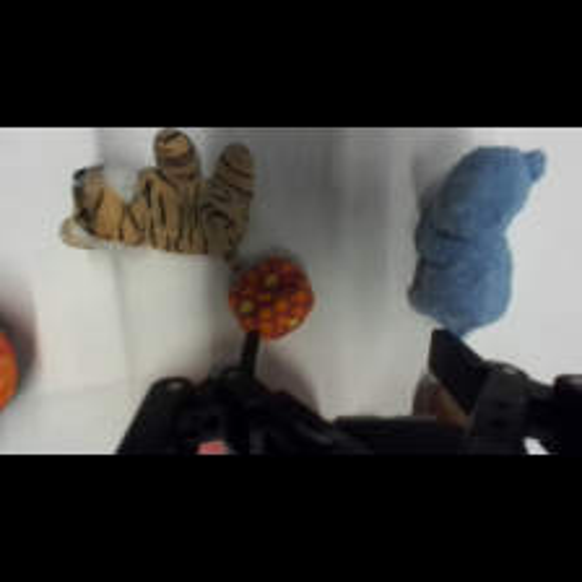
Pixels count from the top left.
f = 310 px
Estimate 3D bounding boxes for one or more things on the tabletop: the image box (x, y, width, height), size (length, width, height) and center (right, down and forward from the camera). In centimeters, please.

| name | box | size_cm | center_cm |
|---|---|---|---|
| plush tiger toy | [60, 130, 195, 140] | [13.1, 10.0, 8.2] | [-9.5, -7.2, 23.2] |
| orange patterned ball | [229, 257, 85, 83] | [6.5, 5.7, 4.8] | [-1.5, 0.5, 27.1] |
| blue plush bear | [411, 148, 135, 190] | [14.3, 6.9, 7.8] | [14.8, -3.5, 26.6] |

